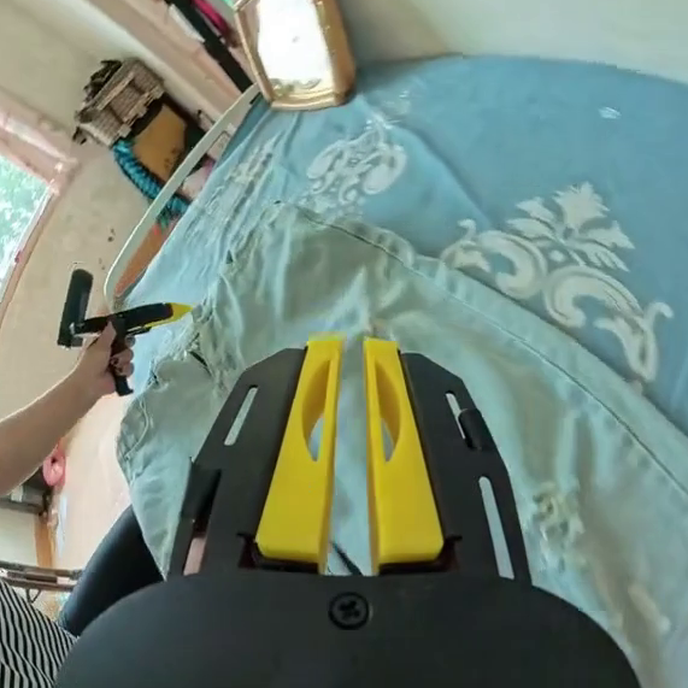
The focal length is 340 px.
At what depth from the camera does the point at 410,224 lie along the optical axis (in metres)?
0.397

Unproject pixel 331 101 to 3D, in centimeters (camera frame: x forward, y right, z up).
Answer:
(62.7, -2.9, 52.5)

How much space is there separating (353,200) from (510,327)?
30.6 cm

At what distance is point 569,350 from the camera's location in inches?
9.74

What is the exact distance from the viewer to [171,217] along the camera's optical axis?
220.9 cm

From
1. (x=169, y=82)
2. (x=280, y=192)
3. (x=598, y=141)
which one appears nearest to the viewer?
(x=598, y=141)

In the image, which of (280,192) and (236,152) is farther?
(236,152)

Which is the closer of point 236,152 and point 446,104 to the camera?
point 446,104

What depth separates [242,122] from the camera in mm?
860

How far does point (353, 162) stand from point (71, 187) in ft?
8.959

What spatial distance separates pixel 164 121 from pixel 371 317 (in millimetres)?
2244

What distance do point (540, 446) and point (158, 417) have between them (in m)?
0.552

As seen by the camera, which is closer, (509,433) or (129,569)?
(509,433)

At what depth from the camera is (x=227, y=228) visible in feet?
2.230

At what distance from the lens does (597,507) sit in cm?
19.0

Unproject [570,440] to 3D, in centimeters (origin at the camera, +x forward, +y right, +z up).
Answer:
(22.2, 17.7, -7.5)

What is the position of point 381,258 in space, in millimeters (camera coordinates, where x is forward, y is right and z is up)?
(396, 44, 103)

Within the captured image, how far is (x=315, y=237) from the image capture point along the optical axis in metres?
0.402

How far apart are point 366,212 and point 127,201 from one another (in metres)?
2.758

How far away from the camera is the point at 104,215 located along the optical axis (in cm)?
223.3

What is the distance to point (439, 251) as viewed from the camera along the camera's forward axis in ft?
1.177

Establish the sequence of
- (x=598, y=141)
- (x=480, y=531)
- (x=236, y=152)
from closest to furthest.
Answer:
(x=480, y=531) → (x=598, y=141) → (x=236, y=152)

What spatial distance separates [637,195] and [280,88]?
877 mm
